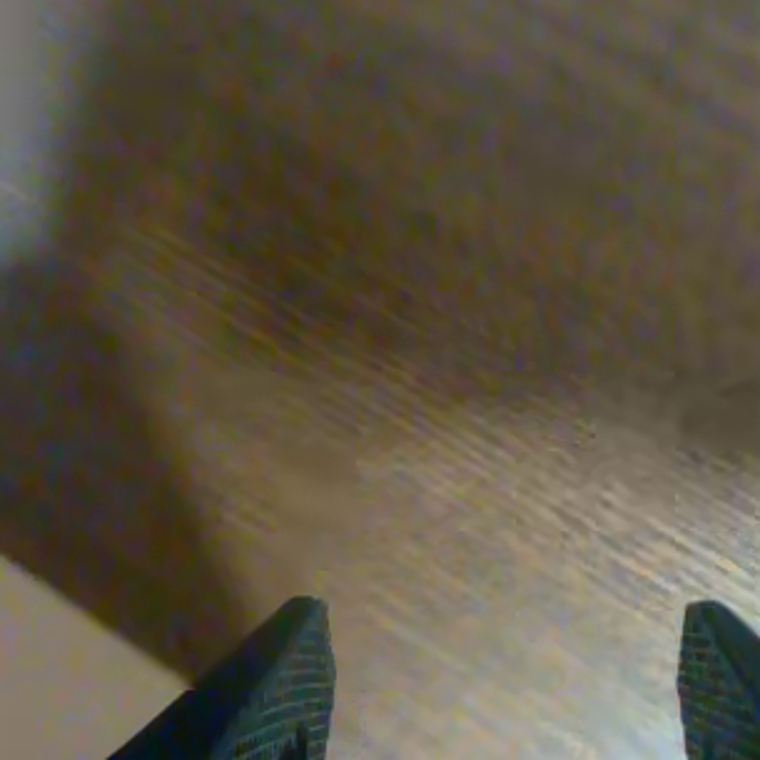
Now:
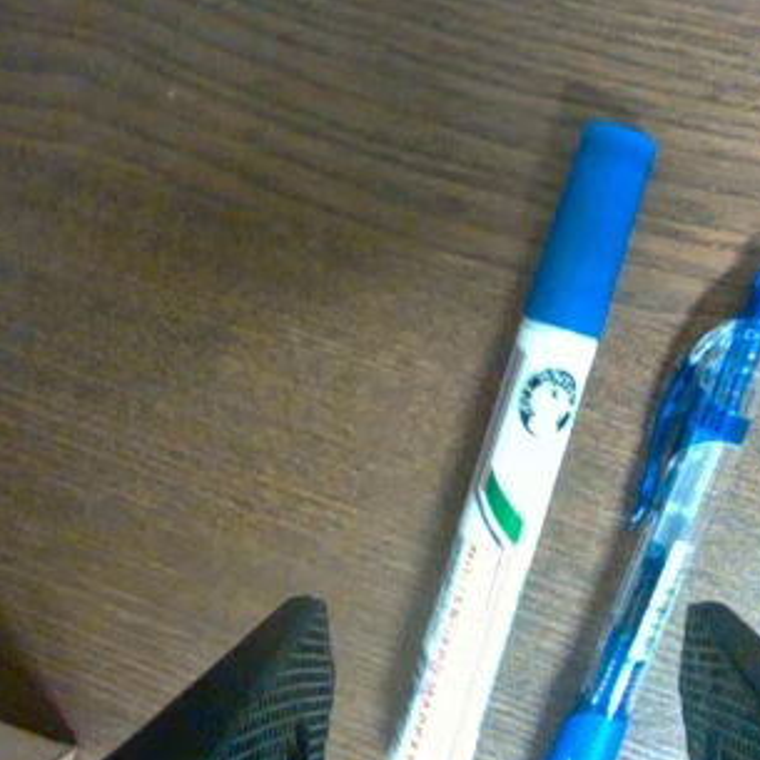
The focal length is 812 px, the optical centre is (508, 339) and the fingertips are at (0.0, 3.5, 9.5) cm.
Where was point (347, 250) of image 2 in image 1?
out of view
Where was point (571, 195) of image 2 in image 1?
out of view
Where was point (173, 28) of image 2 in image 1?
out of view
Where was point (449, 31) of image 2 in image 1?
out of view
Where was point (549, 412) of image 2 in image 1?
out of view
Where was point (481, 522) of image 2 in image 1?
out of view
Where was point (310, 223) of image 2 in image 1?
[743, 164]
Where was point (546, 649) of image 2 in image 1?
out of view
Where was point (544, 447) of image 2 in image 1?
out of view
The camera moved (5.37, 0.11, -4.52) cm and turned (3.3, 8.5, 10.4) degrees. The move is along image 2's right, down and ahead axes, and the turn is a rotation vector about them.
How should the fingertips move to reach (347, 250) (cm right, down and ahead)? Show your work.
Match in image 1: out of view, so can't triangulate
Estimated depth ≈ 16.9 cm
Right of the camera = (x - centre x) * depth / focal length = (347 - 508) * 16.9 / 812 = -3.4 cm
Down from the camera = (y - centre y) * depth / focal length = (250 - 339) * 16.9 / 812 = -1.9 cm
From the fingertips = (right, down, depth) - fingertips = (-3.4, -1.9, 16.9) - (0.0, 3.5, 9.5) = (-3.4, -5.4, 7.4) cm
Between the fingers? no
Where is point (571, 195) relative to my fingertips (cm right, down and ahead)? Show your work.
Match in image 1: out of view, so can't triangulate
Estimated depth ≈ 15.5 cm
Right of the camera = (x - centre x) * depth / focal length = (571 - 508) * 15.5 / 812 = 1.2 cm
Down from the camera = (y - centre y) * depth / focal length = (195 - 339) * 15.5 / 812 = -2.7 cm
From the fingertips = (right, down, depth) - fingertips = (1.2, -2.7, 15.5) - (0.0, 3.5, 9.5) = (1.2, -6.2, 6.0) cm
Between the fingers? no
